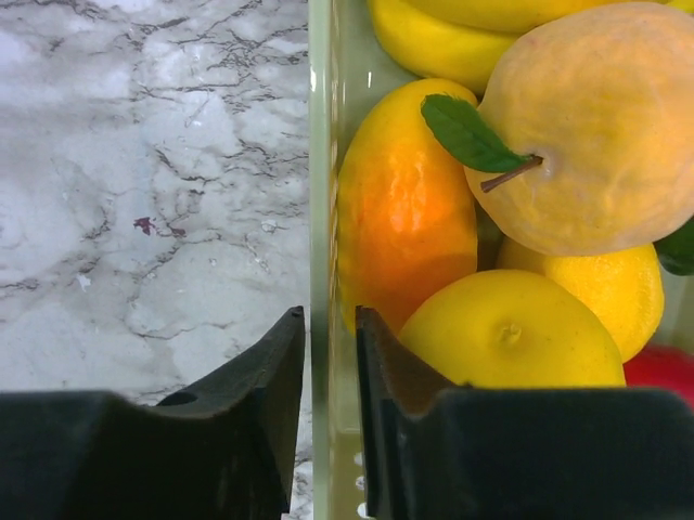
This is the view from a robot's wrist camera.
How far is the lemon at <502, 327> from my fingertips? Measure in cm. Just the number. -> 5.6
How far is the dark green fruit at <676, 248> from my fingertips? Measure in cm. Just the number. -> 14.8
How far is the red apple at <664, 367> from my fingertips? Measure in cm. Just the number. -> 15.5
